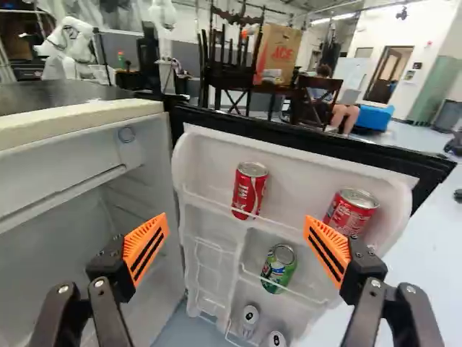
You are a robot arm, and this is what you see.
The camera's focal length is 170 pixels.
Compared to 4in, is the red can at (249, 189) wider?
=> No
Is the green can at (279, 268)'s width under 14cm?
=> Yes
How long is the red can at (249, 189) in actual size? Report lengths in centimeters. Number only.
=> 11
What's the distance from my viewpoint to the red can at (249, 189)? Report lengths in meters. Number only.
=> 0.29
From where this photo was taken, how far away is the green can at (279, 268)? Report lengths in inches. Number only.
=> 14
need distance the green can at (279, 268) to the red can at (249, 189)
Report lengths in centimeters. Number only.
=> 20
